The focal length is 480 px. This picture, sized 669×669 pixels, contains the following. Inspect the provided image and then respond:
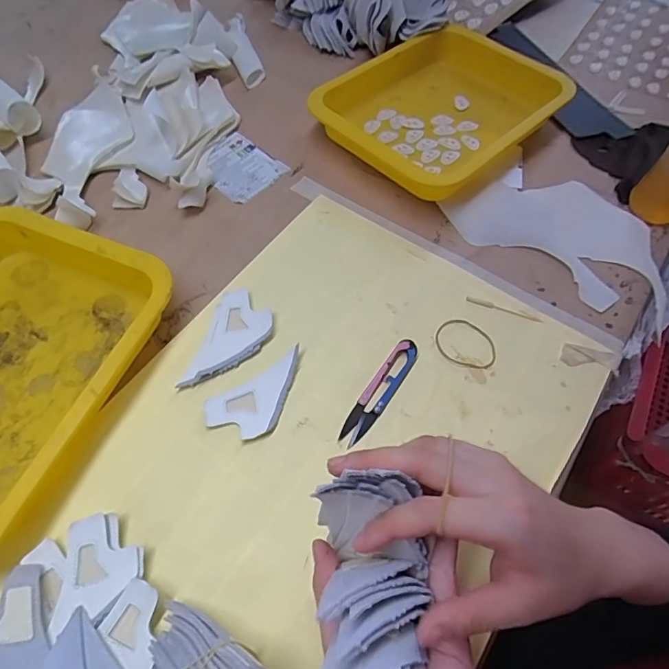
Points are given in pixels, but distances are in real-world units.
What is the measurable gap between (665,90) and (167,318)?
711 mm

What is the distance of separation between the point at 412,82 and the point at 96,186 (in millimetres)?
382

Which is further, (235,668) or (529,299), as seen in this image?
(529,299)

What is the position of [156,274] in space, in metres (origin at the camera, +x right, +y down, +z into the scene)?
(-0.142, -0.048, 0.382)

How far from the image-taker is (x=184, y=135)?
0.492 m

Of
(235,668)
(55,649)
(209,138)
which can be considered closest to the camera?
(235,668)

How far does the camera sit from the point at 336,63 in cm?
60.8

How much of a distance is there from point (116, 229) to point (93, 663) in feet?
1.140

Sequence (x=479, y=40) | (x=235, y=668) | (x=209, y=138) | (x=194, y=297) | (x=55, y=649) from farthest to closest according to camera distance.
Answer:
(x=479, y=40), (x=209, y=138), (x=194, y=297), (x=55, y=649), (x=235, y=668)

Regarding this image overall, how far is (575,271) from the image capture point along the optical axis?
44.7 cm

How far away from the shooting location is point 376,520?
9.70 inches

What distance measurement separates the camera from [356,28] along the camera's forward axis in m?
0.585

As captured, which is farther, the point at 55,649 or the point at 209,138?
the point at 209,138

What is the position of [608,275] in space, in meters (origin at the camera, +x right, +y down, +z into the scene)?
(0.257, -0.056, 0.448)

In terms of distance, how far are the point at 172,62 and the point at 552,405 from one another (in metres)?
0.541

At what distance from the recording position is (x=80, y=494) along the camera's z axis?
0.339 m

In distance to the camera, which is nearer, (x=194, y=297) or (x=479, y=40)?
(x=194, y=297)

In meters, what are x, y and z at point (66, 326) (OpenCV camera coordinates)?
(-0.224, -0.007, 0.400)

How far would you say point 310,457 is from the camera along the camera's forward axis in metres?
0.359

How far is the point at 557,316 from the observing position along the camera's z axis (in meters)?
0.426

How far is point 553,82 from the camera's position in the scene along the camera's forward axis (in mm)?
528

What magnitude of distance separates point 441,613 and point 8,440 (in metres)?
0.322

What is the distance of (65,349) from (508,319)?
0.375 meters
